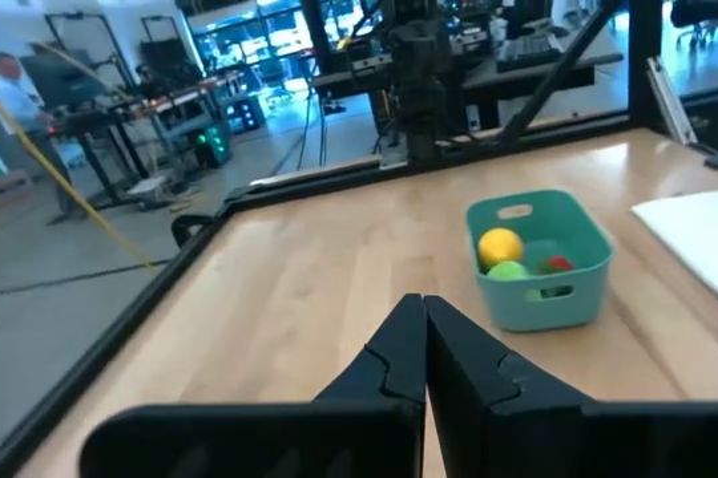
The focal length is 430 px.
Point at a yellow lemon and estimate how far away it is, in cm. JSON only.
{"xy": [500, 244], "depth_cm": 39.5}
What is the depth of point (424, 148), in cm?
72.8
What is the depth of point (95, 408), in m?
0.39
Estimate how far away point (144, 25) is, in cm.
430.8
